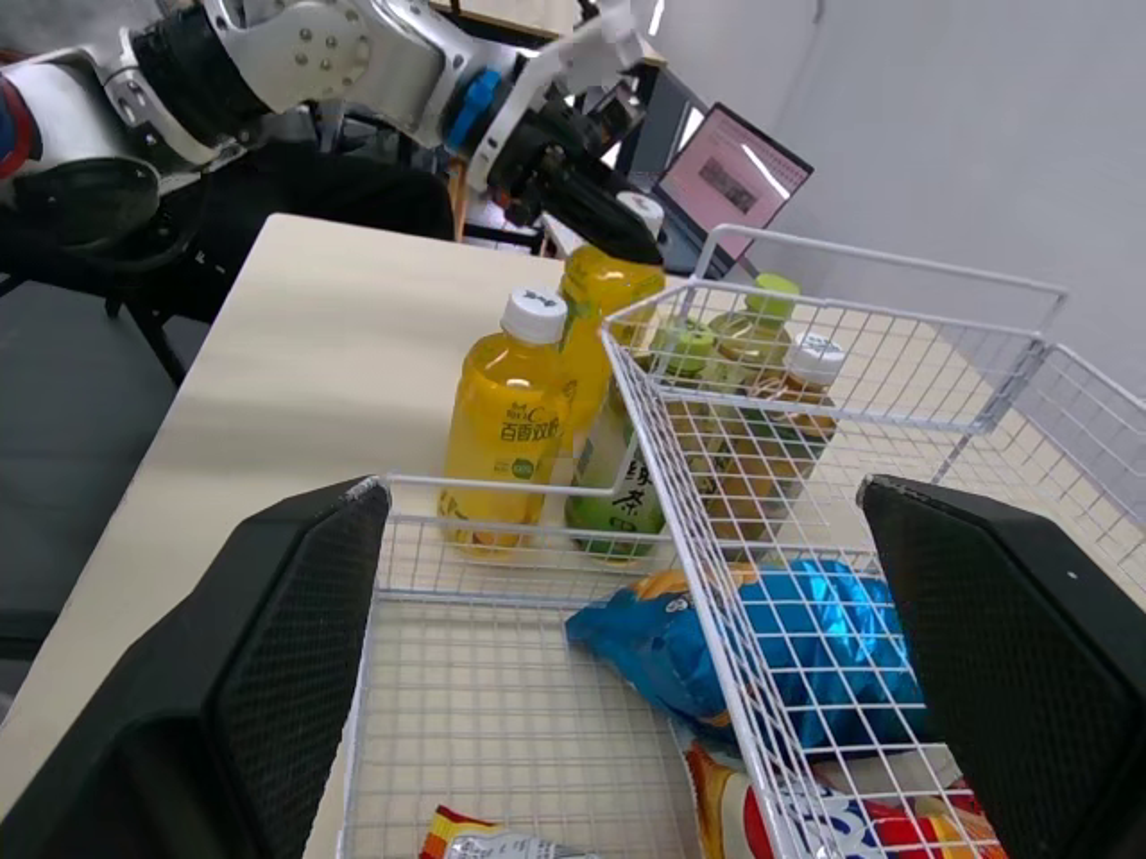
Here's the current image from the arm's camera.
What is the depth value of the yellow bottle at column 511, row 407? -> 33.8 centimeters
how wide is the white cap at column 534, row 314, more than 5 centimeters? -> No
